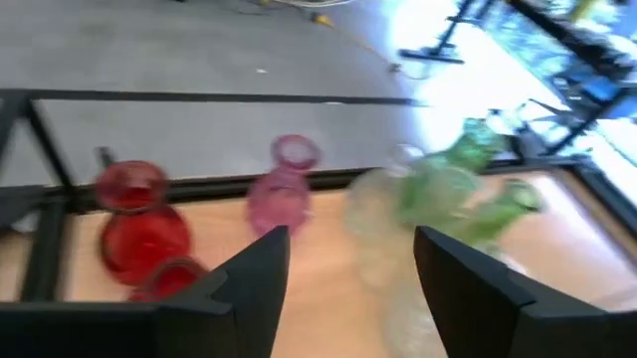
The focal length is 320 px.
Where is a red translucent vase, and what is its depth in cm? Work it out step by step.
Position in the image: (144, 239)
Endpoints: (101, 235), (169, 206)
Apparent span = sqrt((169 - 101)**2 + (235 - 206)**2) = 74 px
Physical span ~ 5.2 cm
Distance from the camera = focal length * physical span / apparent span = 320 * 5.2 / 74 = 22.5 cm
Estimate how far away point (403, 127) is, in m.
2.009
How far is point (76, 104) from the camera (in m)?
1.432
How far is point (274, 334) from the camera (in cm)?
8.5
